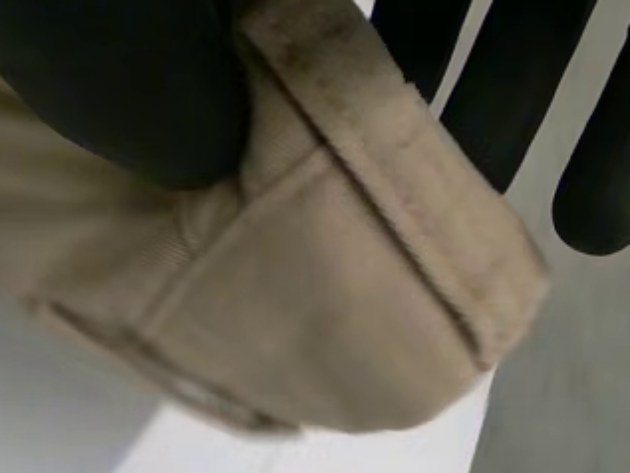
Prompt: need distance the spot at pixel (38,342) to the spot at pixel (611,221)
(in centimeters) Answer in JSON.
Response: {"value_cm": 18}

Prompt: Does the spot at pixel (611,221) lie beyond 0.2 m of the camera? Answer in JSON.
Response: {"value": false}

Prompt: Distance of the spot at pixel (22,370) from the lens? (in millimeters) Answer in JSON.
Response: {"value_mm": 233}

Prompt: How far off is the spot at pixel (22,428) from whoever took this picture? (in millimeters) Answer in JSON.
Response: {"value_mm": 227}

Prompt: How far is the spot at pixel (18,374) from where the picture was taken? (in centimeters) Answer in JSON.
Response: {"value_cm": 23}

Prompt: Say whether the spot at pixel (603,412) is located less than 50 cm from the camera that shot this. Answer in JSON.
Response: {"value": false}

